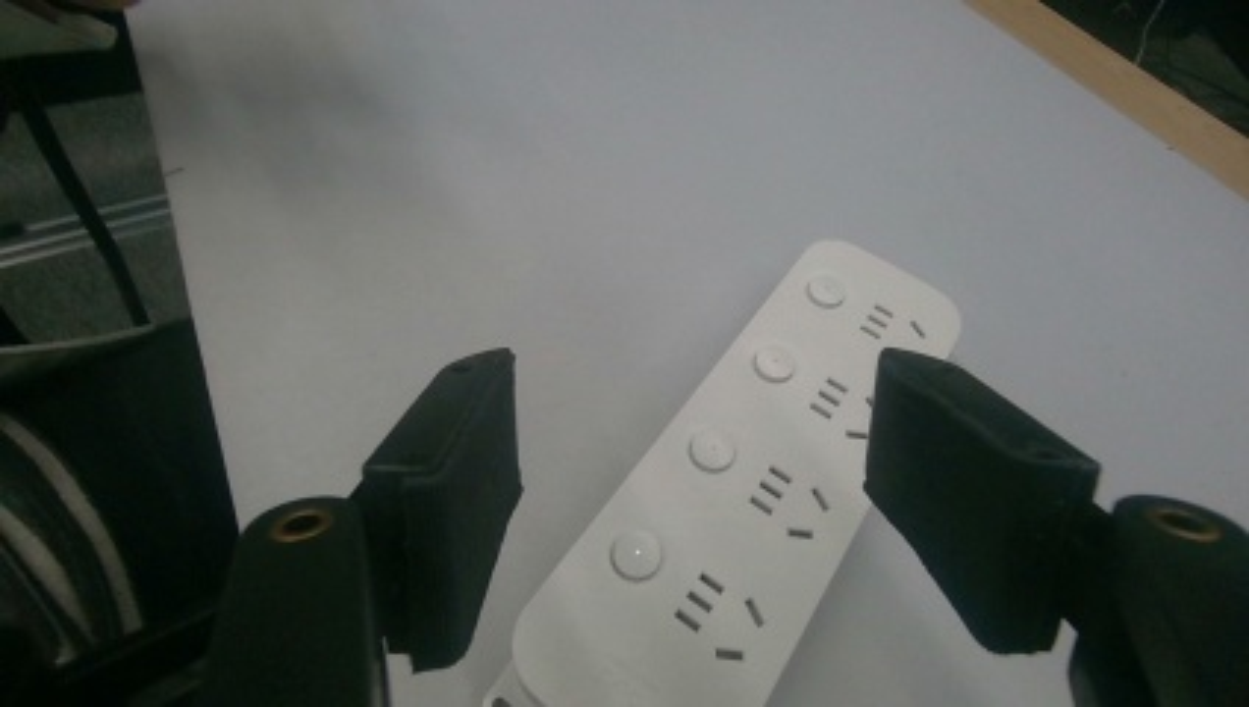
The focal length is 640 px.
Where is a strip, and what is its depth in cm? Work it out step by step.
Location: (743, 487)
Edges: (649, 450), (826, 587)
Span in the image = √((826 − 649)² + (587 − 450)²) = 224 px
Real span ≈ 6.7 cm
Depth = focal length × real span / span in the image = 640 × 6.7 / 224 = 19.1 cm
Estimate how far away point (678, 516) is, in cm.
19.6
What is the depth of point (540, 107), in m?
0.35
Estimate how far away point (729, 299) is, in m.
0.29
